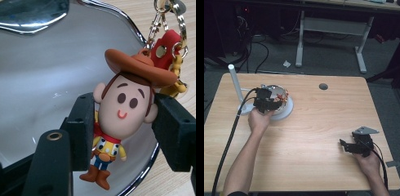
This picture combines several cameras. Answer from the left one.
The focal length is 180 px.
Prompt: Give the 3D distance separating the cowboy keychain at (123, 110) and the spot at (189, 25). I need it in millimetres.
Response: 284mm.

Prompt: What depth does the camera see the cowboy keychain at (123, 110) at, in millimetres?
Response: 86mm.

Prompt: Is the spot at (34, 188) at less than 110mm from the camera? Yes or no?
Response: Yes.

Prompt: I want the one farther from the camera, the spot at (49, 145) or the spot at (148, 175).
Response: The spot at (148, 175).

